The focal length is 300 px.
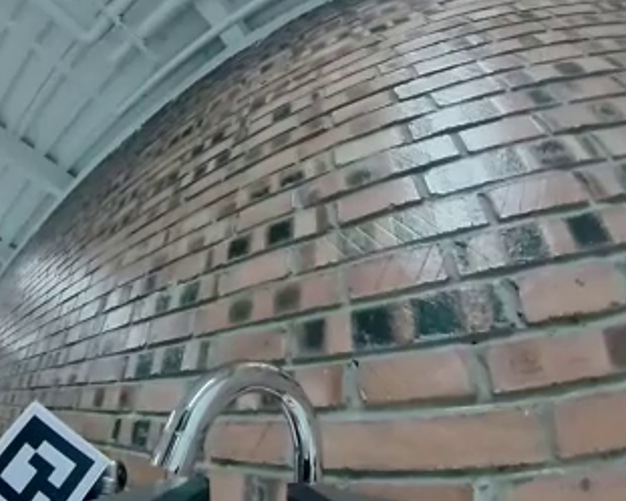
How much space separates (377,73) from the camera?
0.639m

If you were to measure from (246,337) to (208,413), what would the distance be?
0.257 m

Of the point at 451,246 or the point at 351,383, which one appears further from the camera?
the point at 451,246

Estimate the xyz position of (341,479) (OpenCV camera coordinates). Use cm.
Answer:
(3.7, 21.8, 24.1)

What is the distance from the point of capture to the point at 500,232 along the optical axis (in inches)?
13.14

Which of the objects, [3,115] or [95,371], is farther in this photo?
[3,115]

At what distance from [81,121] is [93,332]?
6.598ft

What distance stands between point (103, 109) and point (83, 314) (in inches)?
71.09

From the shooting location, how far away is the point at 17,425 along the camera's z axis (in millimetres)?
103

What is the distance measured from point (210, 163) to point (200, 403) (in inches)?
27.43

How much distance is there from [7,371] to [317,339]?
141.7 cm

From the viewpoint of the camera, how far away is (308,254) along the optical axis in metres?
0.427

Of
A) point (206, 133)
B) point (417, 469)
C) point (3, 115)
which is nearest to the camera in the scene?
point (417, 469)

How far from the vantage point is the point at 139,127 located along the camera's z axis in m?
1.434

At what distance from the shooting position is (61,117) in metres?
1.728

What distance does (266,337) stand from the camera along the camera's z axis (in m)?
0.377

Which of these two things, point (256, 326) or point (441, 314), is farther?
point (256, 326)

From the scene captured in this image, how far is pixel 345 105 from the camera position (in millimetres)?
616

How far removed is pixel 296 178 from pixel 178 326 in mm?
327

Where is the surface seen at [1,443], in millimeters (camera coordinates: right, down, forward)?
(-175, 99, 90)

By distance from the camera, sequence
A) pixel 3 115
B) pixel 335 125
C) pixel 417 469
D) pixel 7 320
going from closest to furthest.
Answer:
pixel 417 469
pixel 335 125
pixel 7 320
pixel 3 115

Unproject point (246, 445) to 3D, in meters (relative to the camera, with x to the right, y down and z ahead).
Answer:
(-0.072, 0.225, 0.296)

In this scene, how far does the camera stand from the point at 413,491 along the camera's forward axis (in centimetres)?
21.4
